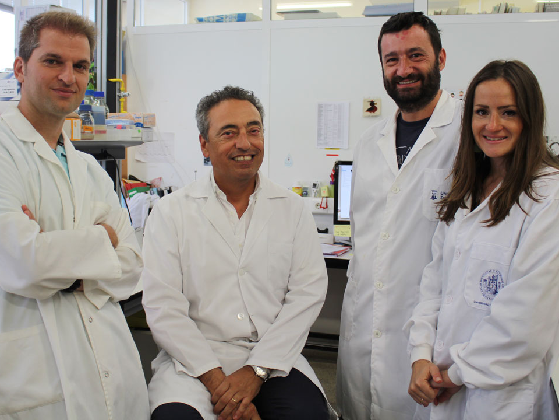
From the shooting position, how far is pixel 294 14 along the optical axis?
4.09 m

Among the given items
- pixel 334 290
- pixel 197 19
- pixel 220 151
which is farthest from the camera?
pixel 197 19

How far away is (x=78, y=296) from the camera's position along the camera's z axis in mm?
1379

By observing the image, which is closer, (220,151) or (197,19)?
(220,151)

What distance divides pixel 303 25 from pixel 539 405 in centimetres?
336

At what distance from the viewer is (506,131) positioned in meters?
1.44

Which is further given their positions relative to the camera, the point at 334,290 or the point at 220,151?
the point at 334,290

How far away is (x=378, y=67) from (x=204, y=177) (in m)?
2.49

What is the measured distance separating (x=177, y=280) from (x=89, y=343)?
438 mm

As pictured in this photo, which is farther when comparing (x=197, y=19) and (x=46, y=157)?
(x=197, y=19)

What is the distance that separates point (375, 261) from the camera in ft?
6.06

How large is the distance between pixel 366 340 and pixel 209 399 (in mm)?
600

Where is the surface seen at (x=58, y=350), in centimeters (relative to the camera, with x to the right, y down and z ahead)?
(-56, 36, 129)

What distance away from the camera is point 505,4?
12.7 ft

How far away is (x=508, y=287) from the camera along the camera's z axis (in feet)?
4.31

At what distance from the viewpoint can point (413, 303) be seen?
1793mm

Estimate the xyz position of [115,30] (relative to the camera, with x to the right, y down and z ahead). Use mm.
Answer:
(-1367, -1488, 4247)

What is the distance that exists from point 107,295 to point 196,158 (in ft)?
9.79

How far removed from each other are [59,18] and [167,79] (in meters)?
2.98

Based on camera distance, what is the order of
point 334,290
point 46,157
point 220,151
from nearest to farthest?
point 46,157 < point 220,151 < point 334,290

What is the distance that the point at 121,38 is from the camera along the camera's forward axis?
14.1 feet

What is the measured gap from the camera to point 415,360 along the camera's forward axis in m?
1.54

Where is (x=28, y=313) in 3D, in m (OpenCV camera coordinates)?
(-0.64, 0.26, 1.29)
